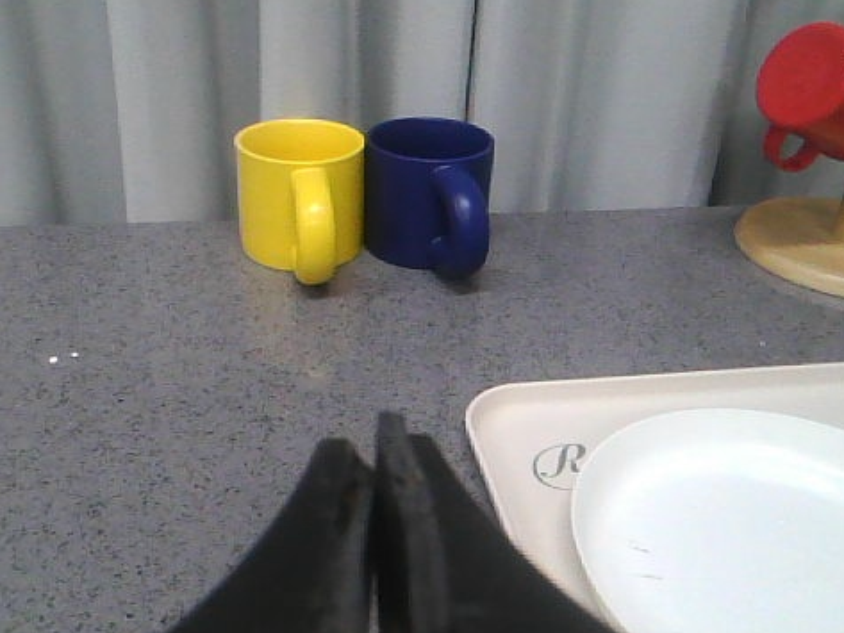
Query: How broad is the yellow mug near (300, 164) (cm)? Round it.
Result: 8 centimetres
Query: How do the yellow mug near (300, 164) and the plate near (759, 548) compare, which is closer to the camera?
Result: the plate
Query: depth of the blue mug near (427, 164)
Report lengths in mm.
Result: 566 millimetres
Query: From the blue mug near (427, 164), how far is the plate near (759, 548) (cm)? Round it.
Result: 30 centimetres
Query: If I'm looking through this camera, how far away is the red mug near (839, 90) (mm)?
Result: 507 millimetres
